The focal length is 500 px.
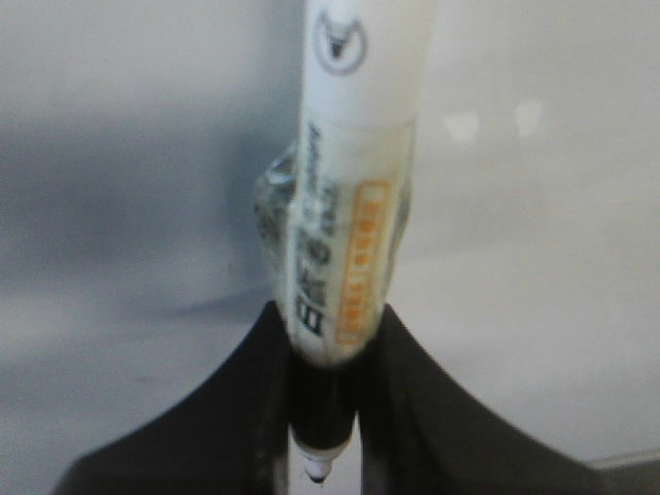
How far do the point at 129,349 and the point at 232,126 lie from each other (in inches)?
3.40

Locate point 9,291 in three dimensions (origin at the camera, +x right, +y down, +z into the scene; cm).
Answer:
(-8.0, 1.7, 12.7)

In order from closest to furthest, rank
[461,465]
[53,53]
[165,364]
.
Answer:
[461,465], [53,53], [165,364]

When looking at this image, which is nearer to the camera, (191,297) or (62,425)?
(191,297)

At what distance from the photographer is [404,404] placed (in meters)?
0.08

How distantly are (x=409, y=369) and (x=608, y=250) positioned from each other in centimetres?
9.4

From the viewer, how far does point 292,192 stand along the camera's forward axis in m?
0.08

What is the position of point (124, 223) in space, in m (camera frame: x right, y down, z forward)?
(-0.047, 0.000, 0.116)

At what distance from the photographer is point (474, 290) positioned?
0.16 meters

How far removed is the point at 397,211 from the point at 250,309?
56mm

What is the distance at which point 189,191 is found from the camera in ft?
0.37

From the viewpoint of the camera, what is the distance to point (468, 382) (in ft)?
0.67

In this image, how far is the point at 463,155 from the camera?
0.385ft

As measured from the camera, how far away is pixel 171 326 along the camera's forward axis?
14.9cm

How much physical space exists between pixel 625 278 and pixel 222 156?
133 mm

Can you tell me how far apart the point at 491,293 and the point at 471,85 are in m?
0.07

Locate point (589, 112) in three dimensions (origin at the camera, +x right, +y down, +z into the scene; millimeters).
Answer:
(59, -26, 117)

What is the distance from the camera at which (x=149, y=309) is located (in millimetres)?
142

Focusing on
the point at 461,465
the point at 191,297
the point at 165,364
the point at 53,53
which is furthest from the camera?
the point at 165,364

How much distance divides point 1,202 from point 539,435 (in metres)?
0.24

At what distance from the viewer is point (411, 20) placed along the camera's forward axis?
90 millimetres

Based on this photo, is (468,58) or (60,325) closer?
(468,58)

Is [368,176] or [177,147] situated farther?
[177,147]
